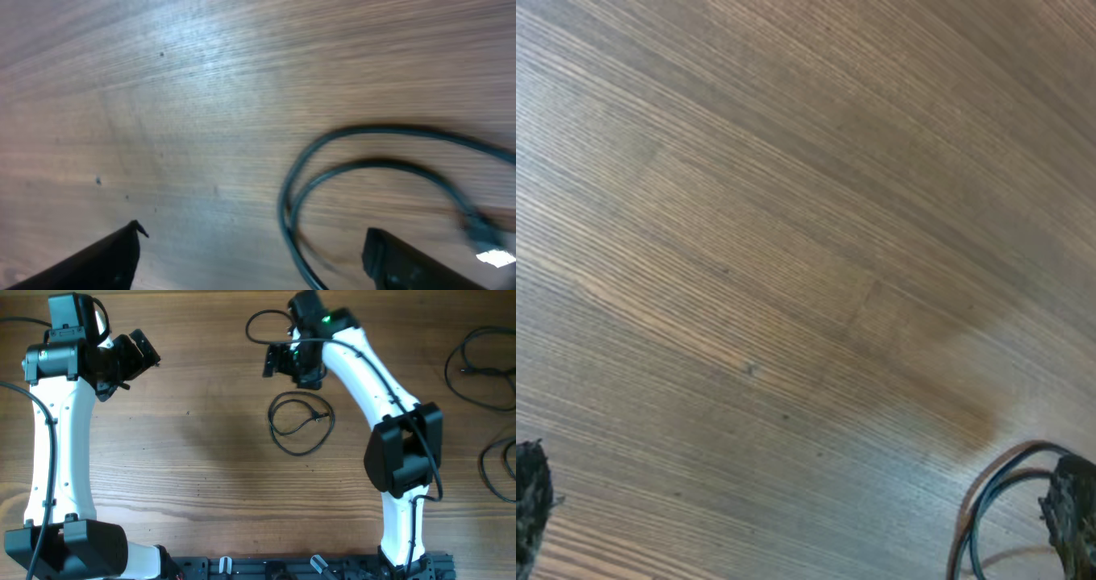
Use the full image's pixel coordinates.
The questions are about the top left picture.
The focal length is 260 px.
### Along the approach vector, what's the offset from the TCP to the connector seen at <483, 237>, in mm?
roughly 48 mm

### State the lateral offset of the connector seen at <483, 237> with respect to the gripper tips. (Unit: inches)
5.4 in right

